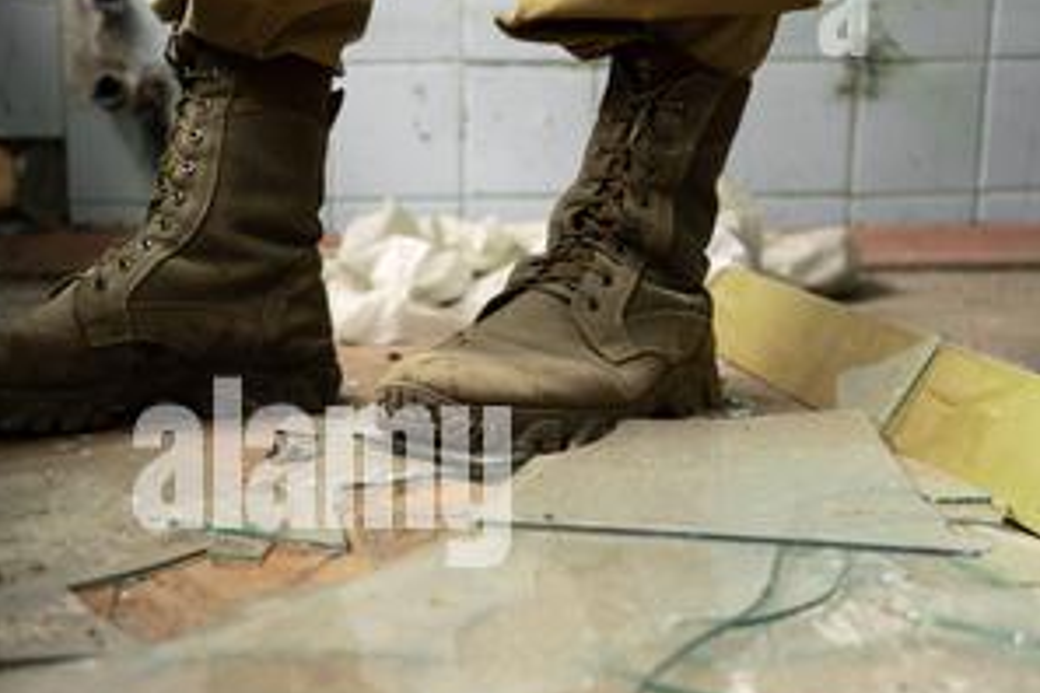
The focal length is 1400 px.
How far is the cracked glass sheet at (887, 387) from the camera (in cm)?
129.4
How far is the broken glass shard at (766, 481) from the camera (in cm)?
100.1
